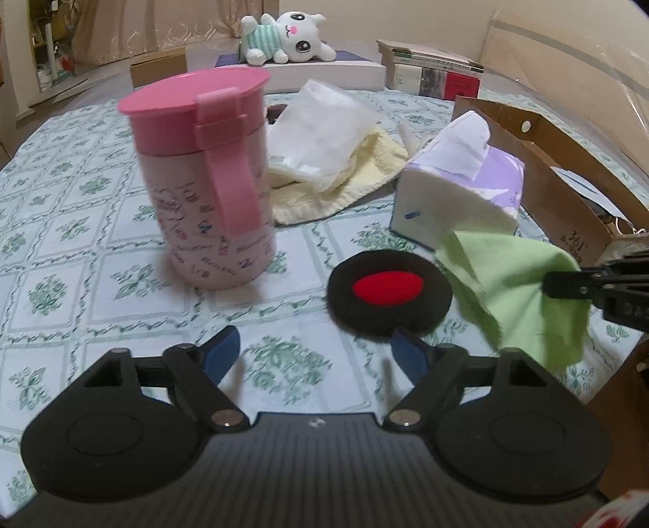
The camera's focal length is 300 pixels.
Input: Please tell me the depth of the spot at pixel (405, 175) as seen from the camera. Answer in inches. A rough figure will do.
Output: 9 inches
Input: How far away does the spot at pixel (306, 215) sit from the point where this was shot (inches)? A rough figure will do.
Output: 10 inches
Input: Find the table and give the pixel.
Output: (73, 260)
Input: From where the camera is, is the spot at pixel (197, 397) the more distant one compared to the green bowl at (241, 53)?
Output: not in the image
